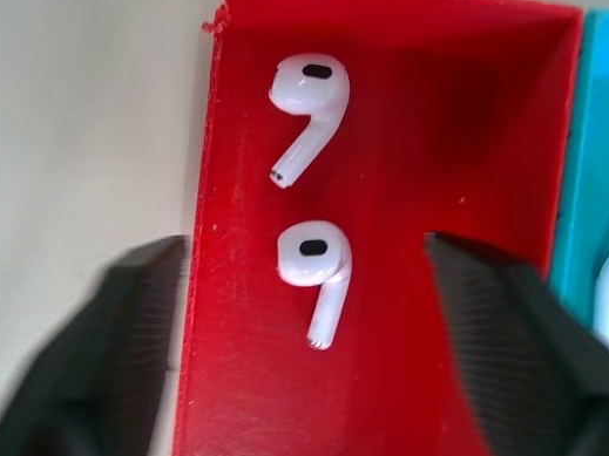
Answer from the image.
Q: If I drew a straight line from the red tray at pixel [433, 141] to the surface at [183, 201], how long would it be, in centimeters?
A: approx. 7.6 cm
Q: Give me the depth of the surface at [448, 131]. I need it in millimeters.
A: approx. 138 mm
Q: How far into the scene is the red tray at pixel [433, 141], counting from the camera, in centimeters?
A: approx. 13.9 cm
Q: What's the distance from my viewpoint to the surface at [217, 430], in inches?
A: approx. 5.7 in
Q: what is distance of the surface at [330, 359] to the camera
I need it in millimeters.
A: approx. 147 mm
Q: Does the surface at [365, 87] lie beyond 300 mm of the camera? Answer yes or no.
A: no
